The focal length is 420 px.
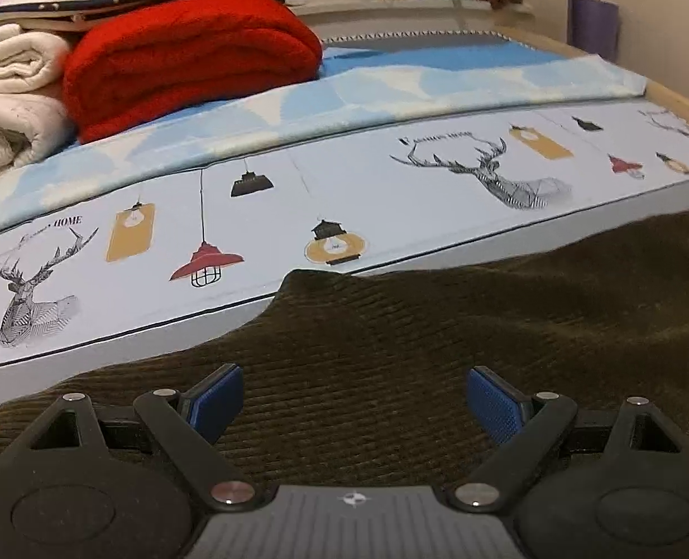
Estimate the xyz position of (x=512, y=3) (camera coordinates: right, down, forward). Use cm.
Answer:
(65.6, -108.9, 127.0)

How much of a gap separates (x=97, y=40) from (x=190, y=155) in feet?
1.298

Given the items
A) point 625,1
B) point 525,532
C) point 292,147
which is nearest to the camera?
point 525,532

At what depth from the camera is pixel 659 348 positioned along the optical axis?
261 millimetres

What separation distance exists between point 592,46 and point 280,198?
137.6 centimetres

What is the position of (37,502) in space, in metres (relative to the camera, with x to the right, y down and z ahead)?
(-0.051, 0.037, 0.047)

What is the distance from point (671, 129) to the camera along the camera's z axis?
0.646 meters

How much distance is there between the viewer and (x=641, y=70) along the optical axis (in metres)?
1.082

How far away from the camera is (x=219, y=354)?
0.973 feet

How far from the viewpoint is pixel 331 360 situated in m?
0.299

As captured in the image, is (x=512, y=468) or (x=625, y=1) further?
(x=625, y=1)

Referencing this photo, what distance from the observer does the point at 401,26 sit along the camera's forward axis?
4.200 ft

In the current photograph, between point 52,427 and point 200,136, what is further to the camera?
point 200,136

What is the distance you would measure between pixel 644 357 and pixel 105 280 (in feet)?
1.754

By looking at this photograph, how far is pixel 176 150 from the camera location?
65.1 centimetres

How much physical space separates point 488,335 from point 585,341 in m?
0.080

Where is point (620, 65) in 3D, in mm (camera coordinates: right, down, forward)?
(1051, -816, 1169)

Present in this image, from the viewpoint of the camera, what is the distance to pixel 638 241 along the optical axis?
36.7cm

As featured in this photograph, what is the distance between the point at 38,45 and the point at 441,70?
960 mm

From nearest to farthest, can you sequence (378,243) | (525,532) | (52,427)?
(525,532), (52,427), (378,243)

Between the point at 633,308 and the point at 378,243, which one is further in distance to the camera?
the point at 378,243

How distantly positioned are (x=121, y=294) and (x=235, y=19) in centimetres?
61.9

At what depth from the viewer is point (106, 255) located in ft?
1.485
